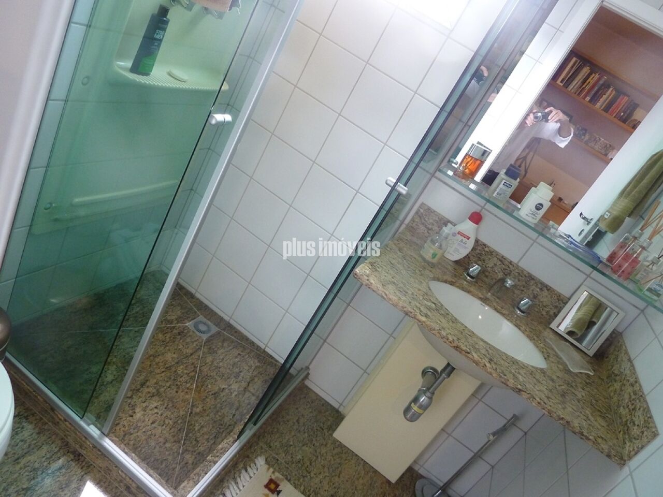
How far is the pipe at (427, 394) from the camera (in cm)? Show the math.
Edge pixels: (447, 363), (406, 421)
Actual span ~ 22.7 cm
Apparent span = sqrt((447 - 406)**2 + (421 - 363)**2) = 71 px
Focal length ~ 480 px
Distance from the camera = focal length * actual span / apparent span = 480 * 22.7 / 71 = 153.5 cm
